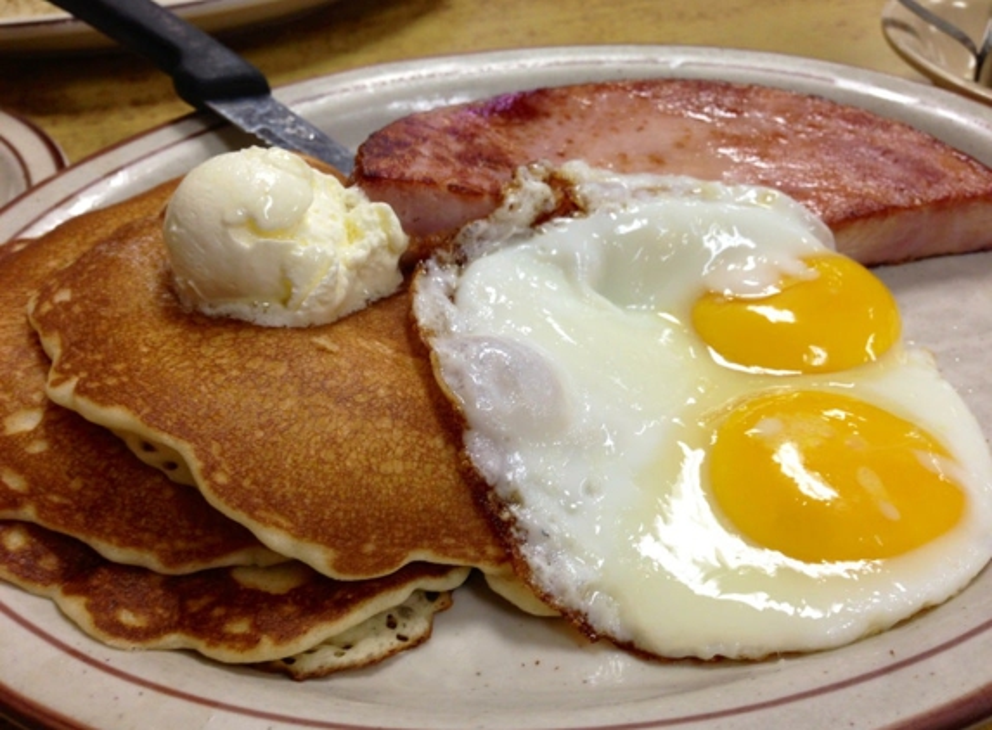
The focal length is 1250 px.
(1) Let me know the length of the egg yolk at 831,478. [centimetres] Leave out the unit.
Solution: 4.7
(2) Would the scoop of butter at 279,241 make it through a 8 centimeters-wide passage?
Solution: Yes
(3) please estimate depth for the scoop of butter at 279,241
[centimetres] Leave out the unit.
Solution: 23.2
